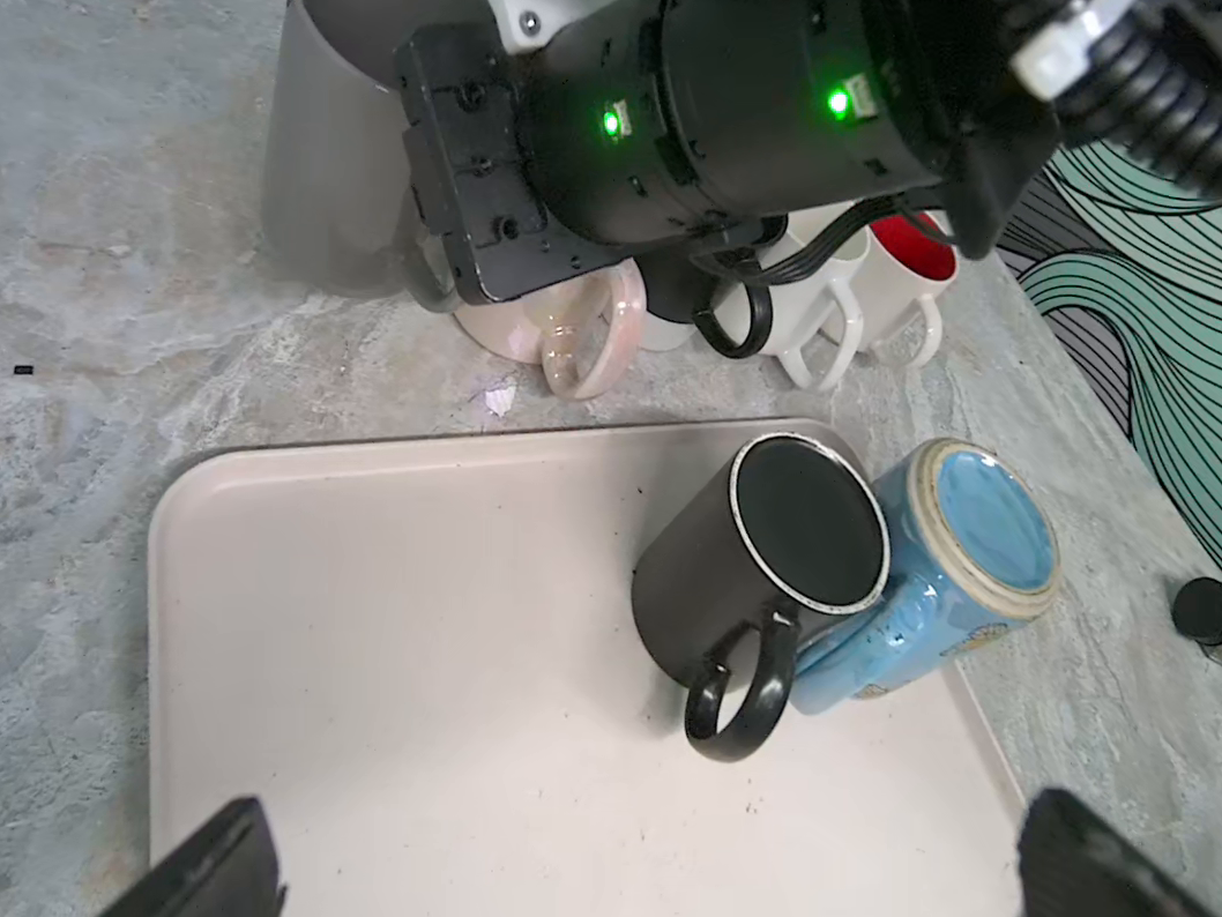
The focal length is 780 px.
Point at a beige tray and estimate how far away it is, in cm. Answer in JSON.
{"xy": [549, 885], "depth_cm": 29.9}
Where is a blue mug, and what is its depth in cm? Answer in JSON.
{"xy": [973, 586], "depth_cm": 32.6}
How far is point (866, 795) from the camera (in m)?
0.378
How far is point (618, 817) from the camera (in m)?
0.323
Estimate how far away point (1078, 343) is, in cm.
77.0
